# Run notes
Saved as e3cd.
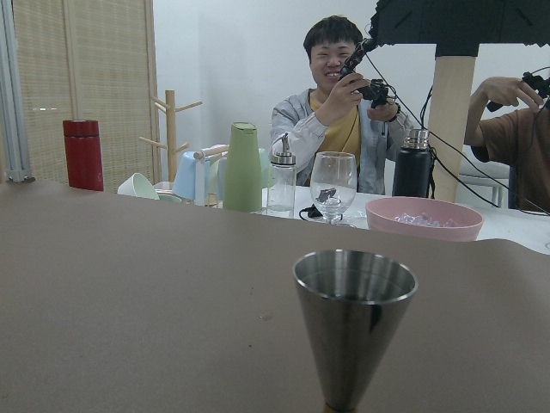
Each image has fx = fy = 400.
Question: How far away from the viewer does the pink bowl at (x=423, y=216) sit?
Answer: 77.6 cm

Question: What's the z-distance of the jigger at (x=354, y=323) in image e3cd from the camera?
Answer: 13.6 cm

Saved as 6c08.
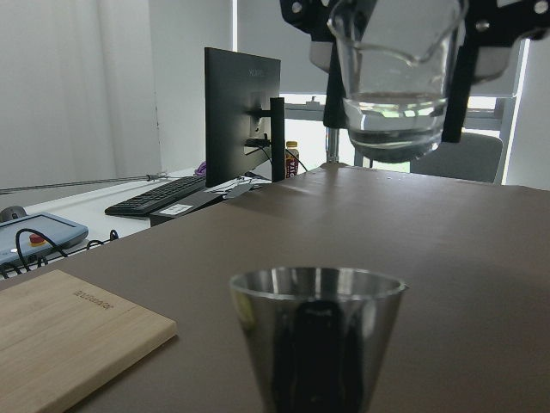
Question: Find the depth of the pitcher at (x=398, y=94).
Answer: 14.9 cm

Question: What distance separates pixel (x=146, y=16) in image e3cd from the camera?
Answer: 177.4 cm

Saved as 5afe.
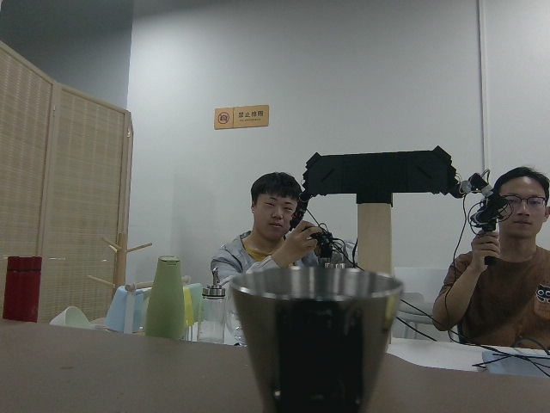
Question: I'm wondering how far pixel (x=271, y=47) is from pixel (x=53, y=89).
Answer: 155.0 cm

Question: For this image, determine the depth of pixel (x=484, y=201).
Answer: 114.7 cm

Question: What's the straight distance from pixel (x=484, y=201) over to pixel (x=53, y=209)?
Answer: 163.0 cm

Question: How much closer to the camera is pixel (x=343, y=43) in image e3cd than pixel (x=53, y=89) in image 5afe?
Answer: 40.5 cm

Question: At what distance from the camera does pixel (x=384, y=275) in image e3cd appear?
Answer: 16.8 cm

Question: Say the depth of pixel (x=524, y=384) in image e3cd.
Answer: 26.6 cm

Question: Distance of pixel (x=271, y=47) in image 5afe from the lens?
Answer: 277.7 cm

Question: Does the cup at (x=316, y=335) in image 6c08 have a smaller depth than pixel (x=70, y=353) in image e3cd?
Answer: yes

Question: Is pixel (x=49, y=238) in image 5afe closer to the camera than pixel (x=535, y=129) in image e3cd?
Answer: no

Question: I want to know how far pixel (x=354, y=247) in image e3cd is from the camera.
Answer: 50.3 cm

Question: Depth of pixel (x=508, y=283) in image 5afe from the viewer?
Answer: 141.8 cm

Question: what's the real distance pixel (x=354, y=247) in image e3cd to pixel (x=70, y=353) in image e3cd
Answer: 33.4 cm

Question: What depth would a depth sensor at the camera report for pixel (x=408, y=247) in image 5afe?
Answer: 239.8 cm

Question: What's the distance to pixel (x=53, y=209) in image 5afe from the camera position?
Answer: 168.8 cm

